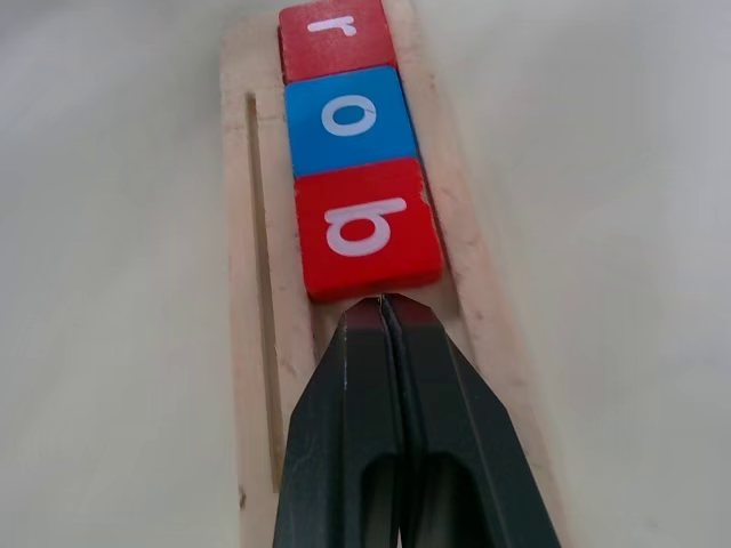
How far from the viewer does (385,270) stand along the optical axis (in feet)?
0.309

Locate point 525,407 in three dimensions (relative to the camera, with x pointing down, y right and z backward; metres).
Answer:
(0.025, 0.032, -0.085)

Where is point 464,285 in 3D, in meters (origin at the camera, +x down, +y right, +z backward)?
(0.003, 0.023, -0.098)

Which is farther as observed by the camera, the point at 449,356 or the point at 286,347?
the point at 286,347

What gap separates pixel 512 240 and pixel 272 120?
0.072 meters

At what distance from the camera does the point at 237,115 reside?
127 millimetres

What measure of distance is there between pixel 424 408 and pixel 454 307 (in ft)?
0.140

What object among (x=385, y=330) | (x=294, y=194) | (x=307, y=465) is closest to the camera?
(x=307, y=465)

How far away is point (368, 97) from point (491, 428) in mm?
86

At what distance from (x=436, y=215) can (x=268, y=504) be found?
2.73 inches

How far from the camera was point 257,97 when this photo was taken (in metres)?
0.127

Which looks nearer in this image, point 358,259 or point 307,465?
point 307,465

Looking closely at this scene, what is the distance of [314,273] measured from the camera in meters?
0.095

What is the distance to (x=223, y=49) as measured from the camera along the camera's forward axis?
0.436ft

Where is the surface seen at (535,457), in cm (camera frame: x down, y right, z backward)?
(3.2, 3.1, -7.8)

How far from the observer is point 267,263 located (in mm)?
104

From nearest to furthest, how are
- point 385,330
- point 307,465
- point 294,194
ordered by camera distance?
point 307,465
point 385,330
point 294,194

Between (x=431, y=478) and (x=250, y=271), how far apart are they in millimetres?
64

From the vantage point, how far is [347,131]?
110 mm

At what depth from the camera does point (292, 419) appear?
6.3cm

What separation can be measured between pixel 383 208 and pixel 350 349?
0.133ft

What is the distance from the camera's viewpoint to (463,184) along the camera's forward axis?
0.355 feet
